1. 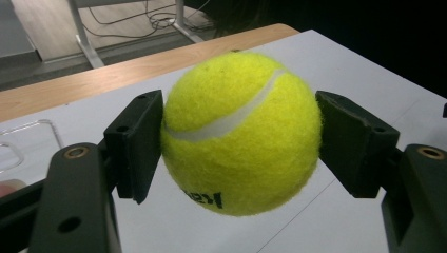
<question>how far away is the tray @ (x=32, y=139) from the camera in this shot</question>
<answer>268mm</answer>
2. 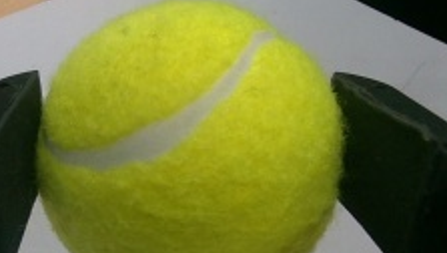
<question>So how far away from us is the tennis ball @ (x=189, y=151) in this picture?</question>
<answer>64mm</answer>
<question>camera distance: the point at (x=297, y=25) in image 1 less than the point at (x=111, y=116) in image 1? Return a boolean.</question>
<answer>false</answer>
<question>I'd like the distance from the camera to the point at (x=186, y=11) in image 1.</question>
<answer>2191mm</answer>
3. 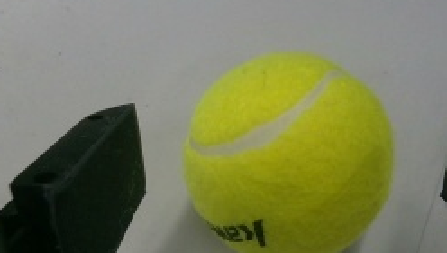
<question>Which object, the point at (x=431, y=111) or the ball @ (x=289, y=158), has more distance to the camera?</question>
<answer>the point at (x=431, y=111)</answer>
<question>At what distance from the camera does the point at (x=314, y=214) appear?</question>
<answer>97mm</answer>
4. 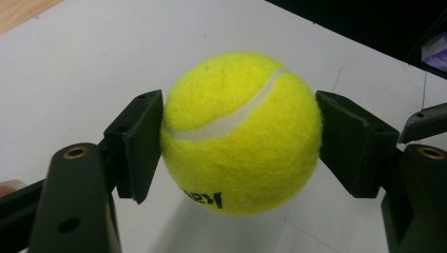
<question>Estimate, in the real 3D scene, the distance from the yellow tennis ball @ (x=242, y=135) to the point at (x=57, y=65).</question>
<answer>219mm</answer>
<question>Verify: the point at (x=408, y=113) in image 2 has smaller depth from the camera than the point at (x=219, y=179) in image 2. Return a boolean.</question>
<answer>false</answer>
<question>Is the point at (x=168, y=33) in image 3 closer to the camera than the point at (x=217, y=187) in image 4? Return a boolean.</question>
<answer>false</answer>
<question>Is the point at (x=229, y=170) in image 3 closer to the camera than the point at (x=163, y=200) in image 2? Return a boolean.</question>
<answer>false</answer>
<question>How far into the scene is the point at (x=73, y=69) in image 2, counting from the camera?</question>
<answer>73mm</answer>
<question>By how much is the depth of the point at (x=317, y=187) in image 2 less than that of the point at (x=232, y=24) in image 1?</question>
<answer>1794mm</answer>
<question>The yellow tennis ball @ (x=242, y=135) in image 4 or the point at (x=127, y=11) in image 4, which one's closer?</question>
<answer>the yellow tennis ball @ (x=242, y=135) in image 4</answer>
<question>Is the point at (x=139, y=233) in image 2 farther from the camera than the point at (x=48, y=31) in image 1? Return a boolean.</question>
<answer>false</answer>
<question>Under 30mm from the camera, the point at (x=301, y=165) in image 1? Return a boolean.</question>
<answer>false</answer>
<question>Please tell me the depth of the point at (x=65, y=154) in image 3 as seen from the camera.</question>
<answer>81mm</answer>
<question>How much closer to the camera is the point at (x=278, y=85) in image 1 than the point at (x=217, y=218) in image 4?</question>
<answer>90mm</answer>
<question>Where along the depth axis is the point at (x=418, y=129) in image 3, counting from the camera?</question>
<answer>180mm</answer>
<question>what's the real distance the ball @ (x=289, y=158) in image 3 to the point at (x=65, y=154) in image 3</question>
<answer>50mm</answer>
